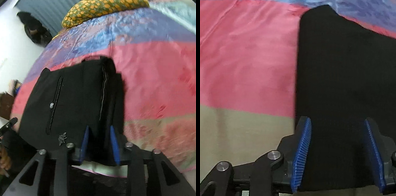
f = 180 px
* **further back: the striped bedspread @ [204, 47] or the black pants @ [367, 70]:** the striped bedspread
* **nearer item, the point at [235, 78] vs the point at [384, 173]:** the point at [384, 173]
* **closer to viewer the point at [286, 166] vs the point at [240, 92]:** the point at [286, 166]
